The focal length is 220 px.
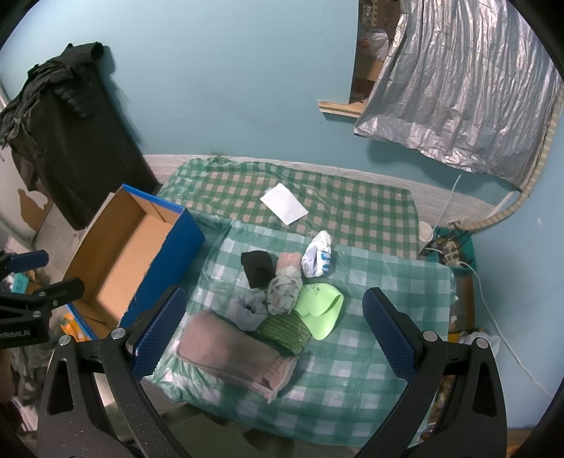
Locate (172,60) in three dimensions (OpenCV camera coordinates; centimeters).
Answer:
(-38.6, -64.6, 58.3)

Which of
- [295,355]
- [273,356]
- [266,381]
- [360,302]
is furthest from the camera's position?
[360,302]

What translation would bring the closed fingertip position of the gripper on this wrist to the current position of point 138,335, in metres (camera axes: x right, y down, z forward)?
(-0.053, 0.005, -0.065)

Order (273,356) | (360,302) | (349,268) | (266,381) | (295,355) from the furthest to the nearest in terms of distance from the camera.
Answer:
1. (349,268)
2. (360,302)
3. (295,355)
4. (273,356)
5. (266,381)

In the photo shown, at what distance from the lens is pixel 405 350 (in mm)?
62

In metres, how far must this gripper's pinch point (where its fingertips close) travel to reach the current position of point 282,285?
0.223

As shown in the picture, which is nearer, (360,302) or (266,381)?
(266,381)

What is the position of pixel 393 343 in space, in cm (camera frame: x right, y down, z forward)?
(5.0, 4.8, 7.1)

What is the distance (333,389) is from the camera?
0.286 m

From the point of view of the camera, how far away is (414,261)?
1.281 feet

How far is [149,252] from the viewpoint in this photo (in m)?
0.448

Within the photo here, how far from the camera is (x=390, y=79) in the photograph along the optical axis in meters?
0.470

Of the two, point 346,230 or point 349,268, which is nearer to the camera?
point 349,268

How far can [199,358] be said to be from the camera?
30.5cm

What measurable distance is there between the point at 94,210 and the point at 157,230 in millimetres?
736

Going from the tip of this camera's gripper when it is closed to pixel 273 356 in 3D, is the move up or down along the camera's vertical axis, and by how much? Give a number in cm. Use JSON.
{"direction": "down", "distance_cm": 15.7}

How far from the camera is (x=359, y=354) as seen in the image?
0.314 metres

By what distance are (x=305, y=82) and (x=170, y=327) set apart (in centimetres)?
77.4

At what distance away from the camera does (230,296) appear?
1.278ft

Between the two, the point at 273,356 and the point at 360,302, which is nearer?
the point at 273,356

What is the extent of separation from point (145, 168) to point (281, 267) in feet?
3.965

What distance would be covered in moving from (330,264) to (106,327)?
507 mm

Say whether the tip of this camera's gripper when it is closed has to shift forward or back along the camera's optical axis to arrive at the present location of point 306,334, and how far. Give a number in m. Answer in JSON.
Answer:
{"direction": "forward", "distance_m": 0.205}

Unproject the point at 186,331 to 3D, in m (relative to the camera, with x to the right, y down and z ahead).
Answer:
(-0.157, 0.187, 0.339)

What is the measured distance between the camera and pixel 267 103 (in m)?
0.723

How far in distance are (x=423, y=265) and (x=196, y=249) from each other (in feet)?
1.601

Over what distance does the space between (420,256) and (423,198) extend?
34.3 cm
